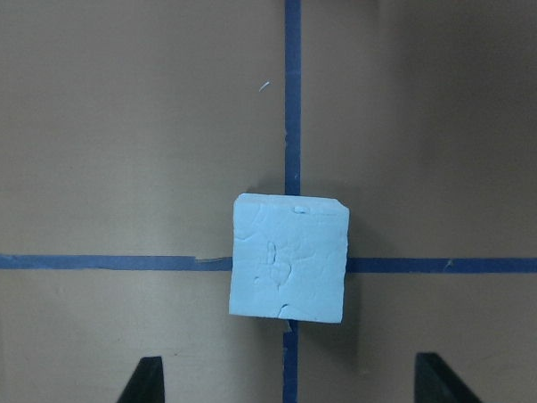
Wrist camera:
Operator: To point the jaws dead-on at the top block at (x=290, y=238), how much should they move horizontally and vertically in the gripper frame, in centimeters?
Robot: right: 1 / up: 4
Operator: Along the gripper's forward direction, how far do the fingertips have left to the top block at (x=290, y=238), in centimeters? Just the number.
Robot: 5
